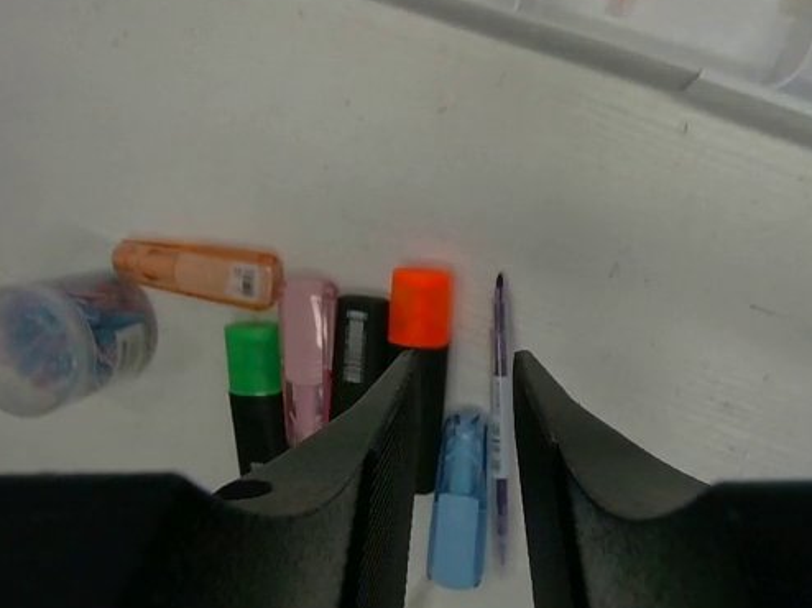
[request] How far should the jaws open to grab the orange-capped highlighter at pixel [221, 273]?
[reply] It measures about 2.5 centimeters.
